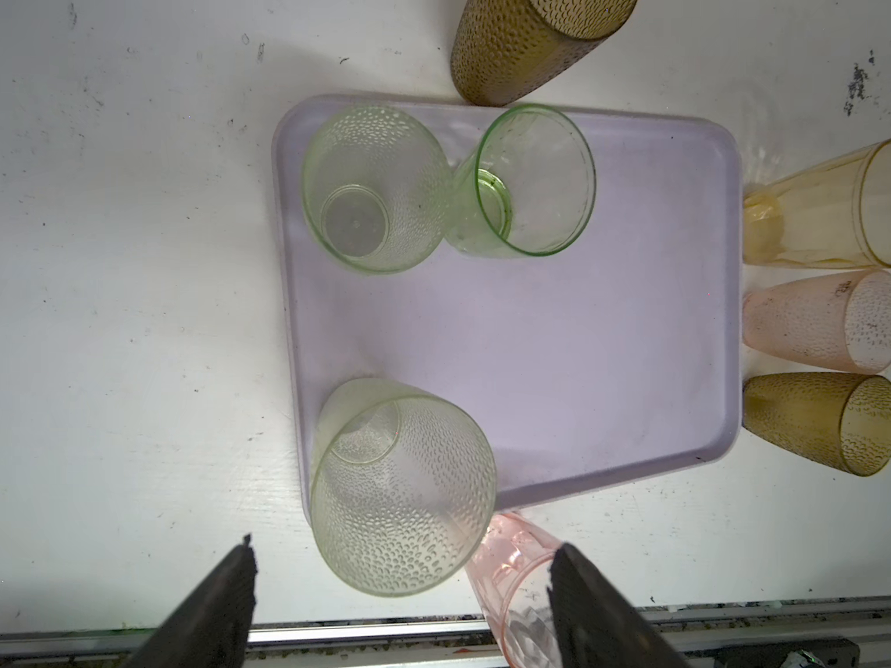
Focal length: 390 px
Q1. Is the tray at (583, 347) located on the left relative to the gripper in this image?
A1. nope

Q2. Give the distance from the end effector fingertips to the dark brown dimpled translucent tumbler at (521, 39).
A2. 230 mm

Q3. if the hand moves 100 mm straight ahead, does it still fall short of the tray at (583, 347)
A3. yep

